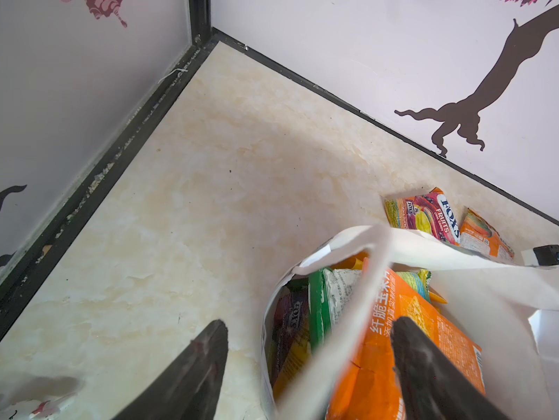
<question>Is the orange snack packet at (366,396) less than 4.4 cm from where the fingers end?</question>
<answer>No.</answer>
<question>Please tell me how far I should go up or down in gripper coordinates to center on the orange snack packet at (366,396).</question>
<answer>Down 7.6 cm.</answer>
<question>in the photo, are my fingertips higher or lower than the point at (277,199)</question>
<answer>Lower.</answer>
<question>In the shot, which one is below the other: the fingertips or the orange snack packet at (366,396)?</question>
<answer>The orange snack packet at (366,396).</answer>
